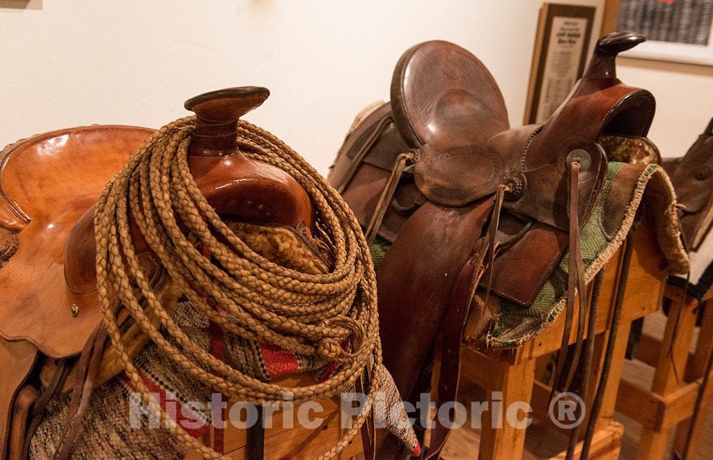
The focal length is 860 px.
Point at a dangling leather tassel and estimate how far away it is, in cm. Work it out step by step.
Location: (387, 195)
Opposite edges: (366, 242), (407, 152)
Size in pixels = sqrt((407 - 366)**2 + (242 - 152)**2) = 99 px
Real size ~ 18.3 cm
Depth = focal length * real size / size in pixels = 860 * 18.3 / 99 = 159.0 cm
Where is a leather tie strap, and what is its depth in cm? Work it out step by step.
Location: (571, 284)
Opposite edges: (565, 392), (577, 161)
Size in pixels = sqrt((577 - 565)**2 + (392 - 161)**2) = 231 px
Real size ~ 36.3 cm
Depth = focal length * real size / size in pixels = 860 * 36.3 / 231 = 135.1 cm
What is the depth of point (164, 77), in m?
1.79
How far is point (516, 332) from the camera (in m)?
1.39
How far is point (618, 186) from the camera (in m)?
1.43
